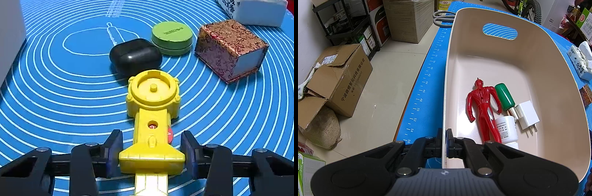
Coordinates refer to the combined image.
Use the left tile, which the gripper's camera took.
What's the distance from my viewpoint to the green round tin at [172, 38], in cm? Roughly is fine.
I'd say 24 cm.
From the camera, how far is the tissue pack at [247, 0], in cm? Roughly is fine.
The camera is 29 cm from the tissue pack at [247, 0].
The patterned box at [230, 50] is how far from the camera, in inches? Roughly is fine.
About 8 in from the camera.
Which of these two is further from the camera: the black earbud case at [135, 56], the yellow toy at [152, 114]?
That's the black earbud case.
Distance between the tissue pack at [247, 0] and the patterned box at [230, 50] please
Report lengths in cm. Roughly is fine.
~14 cm
